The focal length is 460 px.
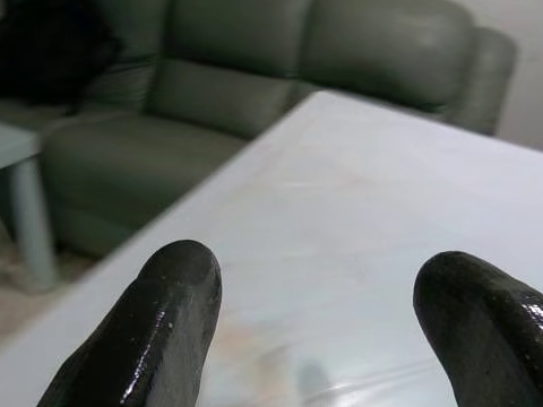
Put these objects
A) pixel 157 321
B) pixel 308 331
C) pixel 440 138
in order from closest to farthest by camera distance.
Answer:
pixel 157 321
pixel 308 331
pixel 440 138

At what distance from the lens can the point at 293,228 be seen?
1.183ft

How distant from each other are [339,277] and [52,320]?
175 mm

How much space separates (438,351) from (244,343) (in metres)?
0.159

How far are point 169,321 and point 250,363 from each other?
0.169m

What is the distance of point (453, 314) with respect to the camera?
86 millimetres

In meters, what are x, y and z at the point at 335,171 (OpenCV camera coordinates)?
(0.069, -0.034, 0.494)

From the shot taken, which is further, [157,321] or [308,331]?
[308,331]

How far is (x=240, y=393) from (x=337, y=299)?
0.330 ft

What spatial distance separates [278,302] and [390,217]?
0.181 meters

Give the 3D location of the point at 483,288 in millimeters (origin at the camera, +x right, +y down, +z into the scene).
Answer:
(37, 15, 78)

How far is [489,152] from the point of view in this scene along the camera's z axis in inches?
33.26

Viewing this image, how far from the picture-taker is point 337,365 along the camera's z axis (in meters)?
0.235

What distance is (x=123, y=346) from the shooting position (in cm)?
6.3

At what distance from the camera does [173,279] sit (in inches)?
3.17

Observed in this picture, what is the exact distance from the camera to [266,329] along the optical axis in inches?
9.85

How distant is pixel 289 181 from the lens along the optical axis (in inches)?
17.49

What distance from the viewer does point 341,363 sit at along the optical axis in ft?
0.776

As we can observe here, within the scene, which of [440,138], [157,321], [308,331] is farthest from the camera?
[440,138]

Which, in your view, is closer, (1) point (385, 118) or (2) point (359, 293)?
(2) point (359, 293)

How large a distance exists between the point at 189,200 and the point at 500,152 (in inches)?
27.56

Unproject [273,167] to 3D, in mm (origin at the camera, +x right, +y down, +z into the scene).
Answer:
(2, -36, 470)
